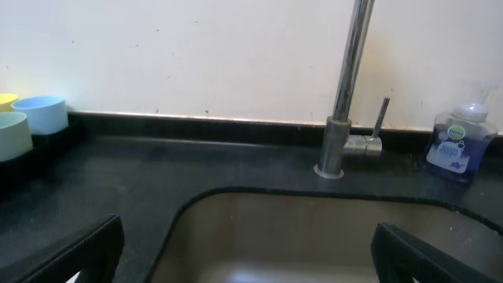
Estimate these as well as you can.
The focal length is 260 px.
Input: How far does the hand need to go straight ahead to be even with the blue soap bottle at (460, 141)?
1. 6.0 inches
2. 19.3 inches
3. 10.8 inches
4. 3.4 inches
Output: 3
Input: What's the fingertip-to-target distance if the target is the faucet at (345, 102)?
1. 52.7 inches
2. 25.4 inches
3. 109.5 inches
4. 12.2 inches
Output: 4
Input: Sideways move to line up with the blue soap bottle at (460, 141), please.
1. left: 11.8 inches
2. right: 11.8 inches
Output: 2
